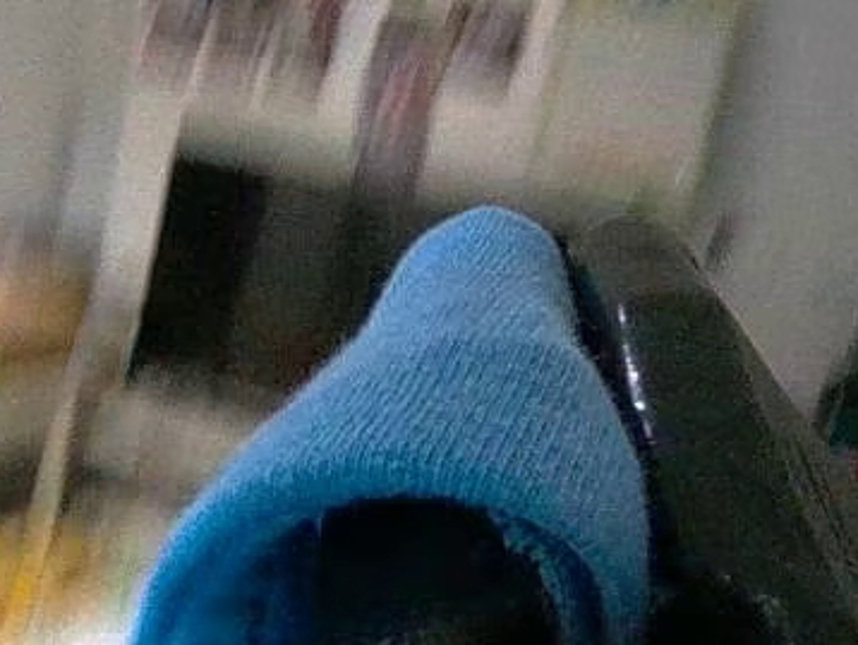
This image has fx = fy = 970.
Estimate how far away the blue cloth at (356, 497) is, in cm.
6.1
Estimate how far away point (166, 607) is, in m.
0.063
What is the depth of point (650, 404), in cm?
6.7
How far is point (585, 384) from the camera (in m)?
0.065
